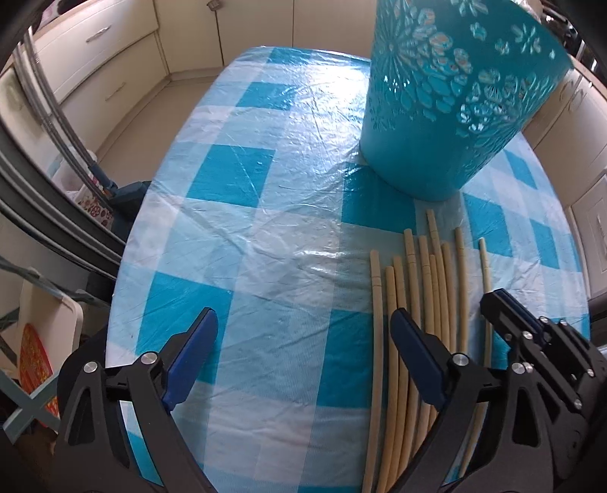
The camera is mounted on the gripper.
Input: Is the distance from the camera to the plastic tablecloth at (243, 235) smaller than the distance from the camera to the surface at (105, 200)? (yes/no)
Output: yes
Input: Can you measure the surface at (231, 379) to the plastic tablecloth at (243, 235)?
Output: 86 millimeters
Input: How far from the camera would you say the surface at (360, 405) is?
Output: 105 millimeters
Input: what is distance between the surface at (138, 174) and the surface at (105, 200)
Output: 408 millimeters
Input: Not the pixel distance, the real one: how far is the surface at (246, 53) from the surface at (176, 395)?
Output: 384 millimeters
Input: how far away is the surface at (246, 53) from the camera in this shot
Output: 247 millimeters
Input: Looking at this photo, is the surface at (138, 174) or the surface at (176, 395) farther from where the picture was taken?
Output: the surface at (138, 174)
